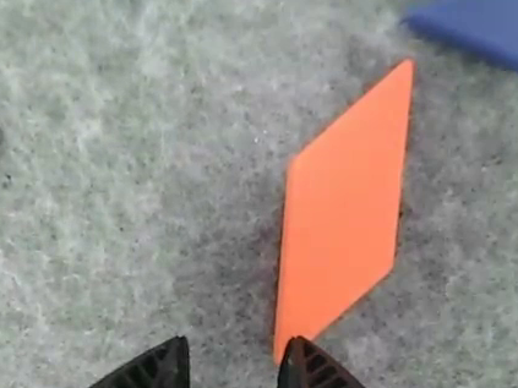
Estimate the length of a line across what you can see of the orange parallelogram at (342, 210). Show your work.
Physical size ≈ 2.6 cm
Opposite edges: (285, 205), (397, 216)
Apparent size = √((397 - 285)² + (216 - 205)²) = 113 px
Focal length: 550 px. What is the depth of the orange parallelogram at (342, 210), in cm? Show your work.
Depth = focal length × physical size / apparent size = 550 × 2.6 / 113 = 12.7 cm
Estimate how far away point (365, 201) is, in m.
0.127
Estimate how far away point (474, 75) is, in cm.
13.2
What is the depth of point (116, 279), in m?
0.134
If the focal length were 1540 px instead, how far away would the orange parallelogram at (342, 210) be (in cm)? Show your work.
Depth = focal length × physical size / apparent size = 1540 × 2.6 / 113 = 35.4 cm
